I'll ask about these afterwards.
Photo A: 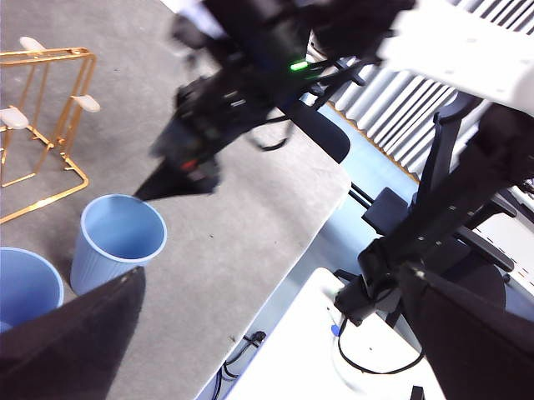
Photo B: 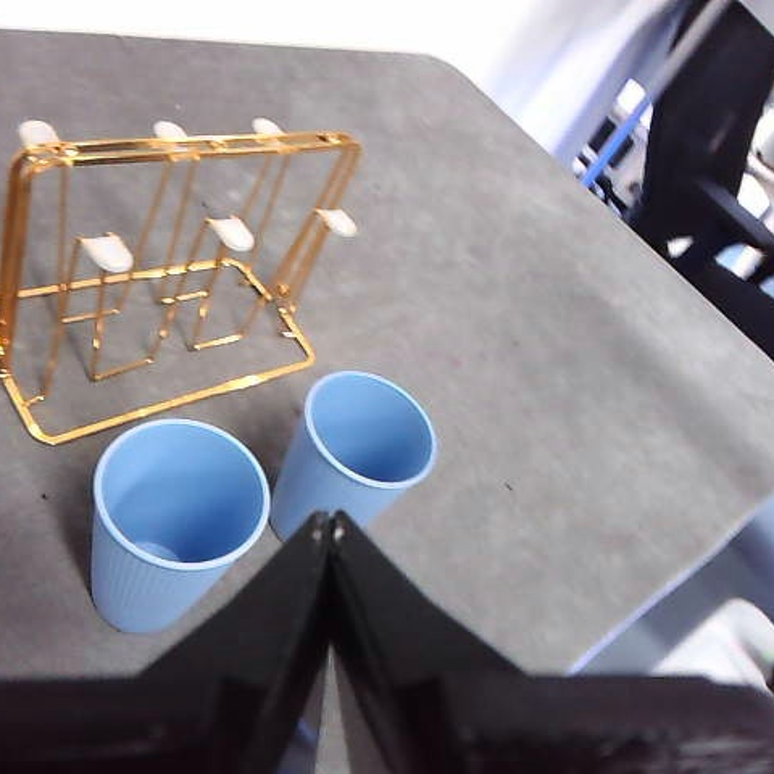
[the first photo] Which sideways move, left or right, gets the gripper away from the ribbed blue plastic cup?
right

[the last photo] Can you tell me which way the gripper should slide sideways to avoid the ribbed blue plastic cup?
right

